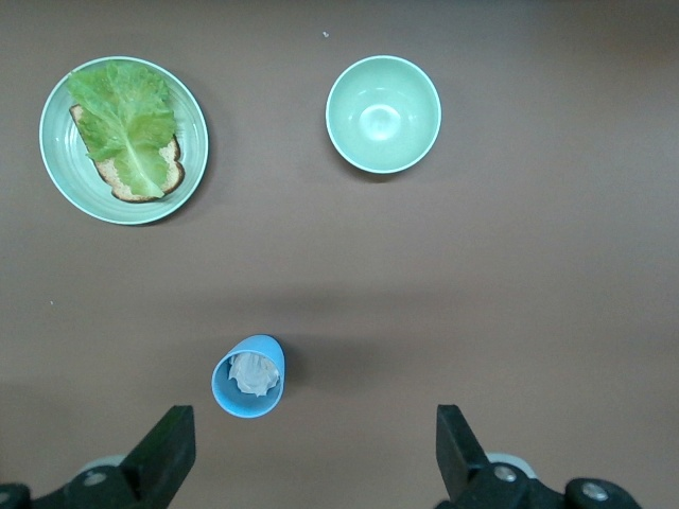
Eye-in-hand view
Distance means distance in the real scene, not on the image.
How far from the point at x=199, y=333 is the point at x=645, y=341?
62.3 cm
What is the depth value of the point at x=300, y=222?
54.0 cm
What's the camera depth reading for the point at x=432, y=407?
57.5 cm
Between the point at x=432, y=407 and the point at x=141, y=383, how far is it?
40.0 cm
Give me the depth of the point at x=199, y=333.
54.9 cm
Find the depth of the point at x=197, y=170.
50.9 cm
